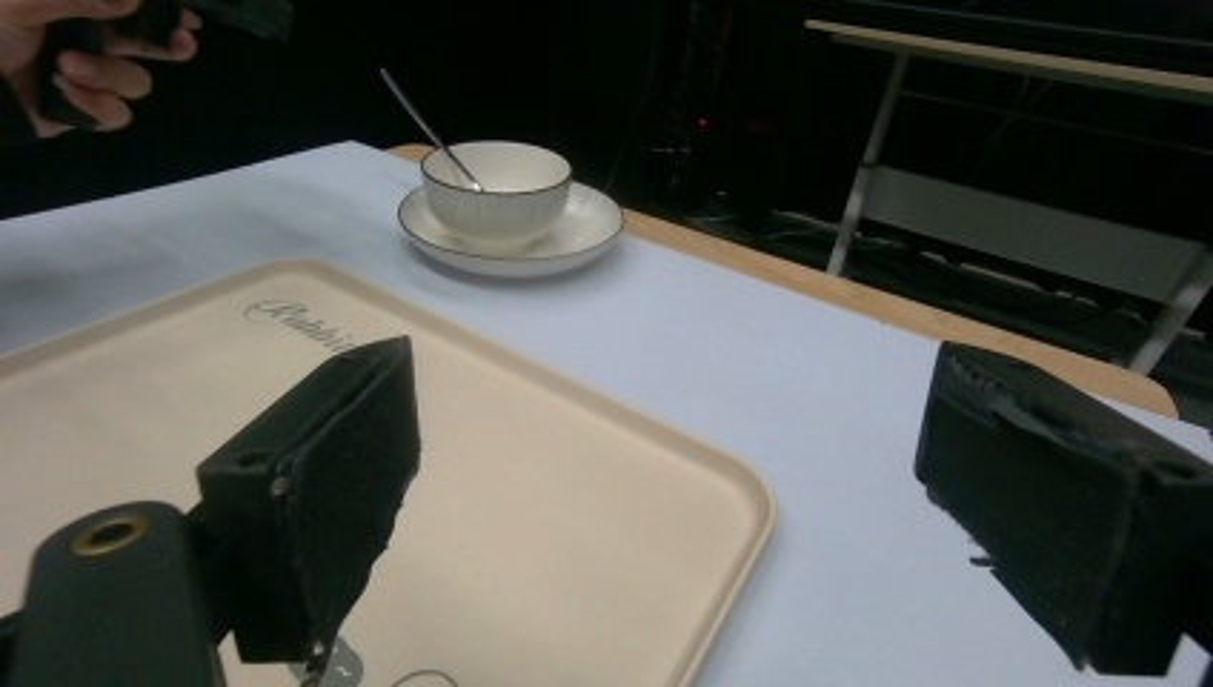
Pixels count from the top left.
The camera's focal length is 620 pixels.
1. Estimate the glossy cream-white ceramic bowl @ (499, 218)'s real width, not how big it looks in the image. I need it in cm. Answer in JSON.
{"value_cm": 10.1}
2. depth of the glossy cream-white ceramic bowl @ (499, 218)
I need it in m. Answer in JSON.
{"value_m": 0.442}
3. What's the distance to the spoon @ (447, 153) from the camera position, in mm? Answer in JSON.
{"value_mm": 494}
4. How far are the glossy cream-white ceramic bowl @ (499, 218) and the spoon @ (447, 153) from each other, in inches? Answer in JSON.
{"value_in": 3.8}
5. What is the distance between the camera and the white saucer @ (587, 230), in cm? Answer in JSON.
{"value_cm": 50.9}
